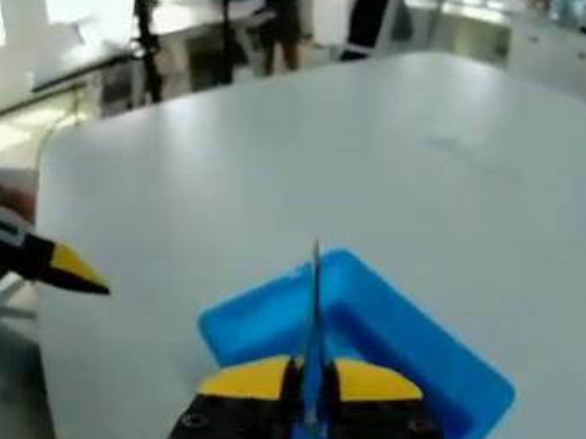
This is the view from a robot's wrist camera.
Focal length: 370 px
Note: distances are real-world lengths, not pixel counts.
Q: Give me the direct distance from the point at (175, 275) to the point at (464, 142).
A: 464 mm
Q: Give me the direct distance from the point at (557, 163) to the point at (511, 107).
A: 241 mm
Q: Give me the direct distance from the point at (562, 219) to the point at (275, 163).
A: 386 mm
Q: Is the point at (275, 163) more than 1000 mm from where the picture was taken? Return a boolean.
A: False
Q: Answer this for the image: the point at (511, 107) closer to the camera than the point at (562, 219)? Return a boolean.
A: False
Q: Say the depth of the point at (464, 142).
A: 537 mm
